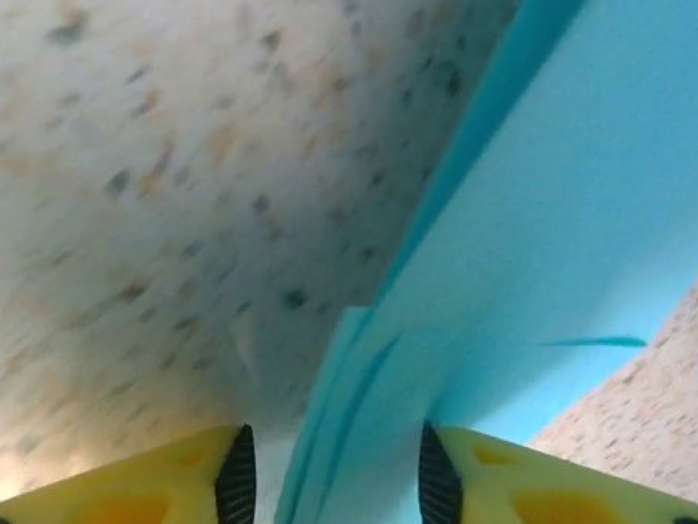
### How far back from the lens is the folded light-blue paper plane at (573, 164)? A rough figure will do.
9 centimetres

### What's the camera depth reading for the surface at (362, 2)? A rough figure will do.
7 centimetres

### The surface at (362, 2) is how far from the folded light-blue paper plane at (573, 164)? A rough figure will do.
4 centimetres

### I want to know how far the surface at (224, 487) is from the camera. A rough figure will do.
8 centimetres

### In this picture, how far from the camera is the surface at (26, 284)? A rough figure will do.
7 centimetres

